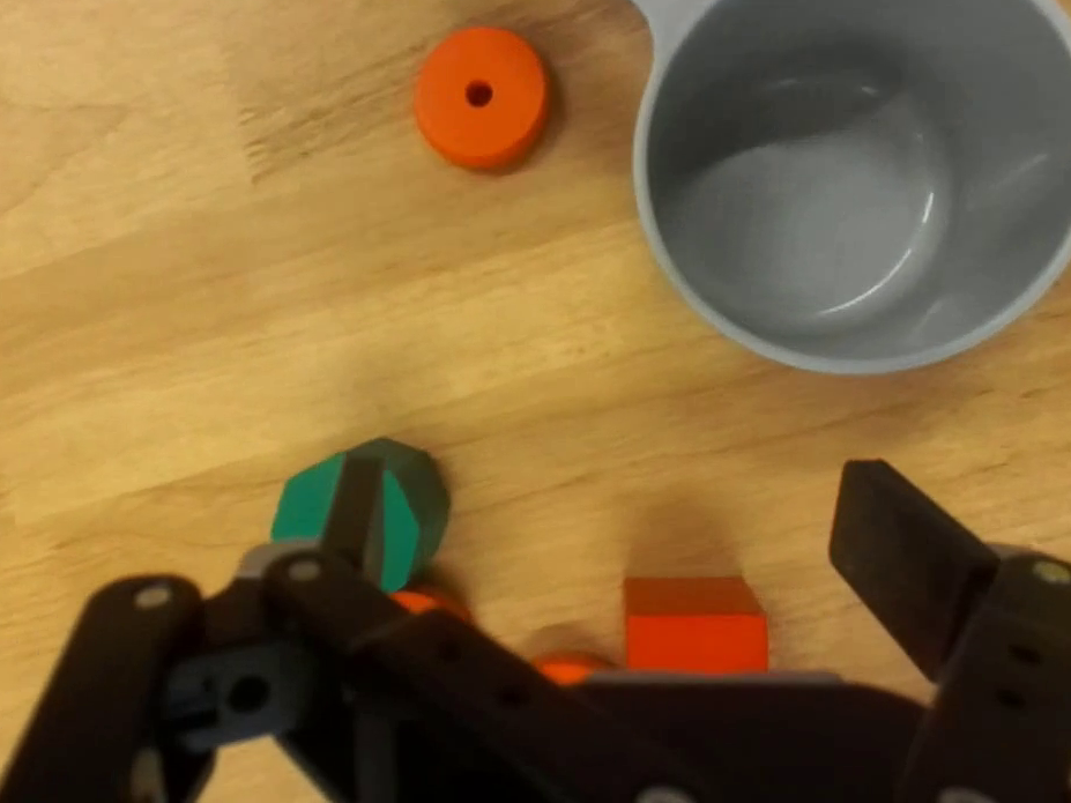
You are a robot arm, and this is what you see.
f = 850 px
The grey cup, as compared with the green block near column 417, row 500, is found further to the right in the image.
Moving the grey cup over to the orange disc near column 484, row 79 requires a horizontal shift in the frame to the left.
Sliding the green block near column 417, row 500 over to the orange disc would move it in the image in this vertical direction: up.
In image terms, the vertical direction the grey cup must move to reach the green block near column 417, row 500 is down.
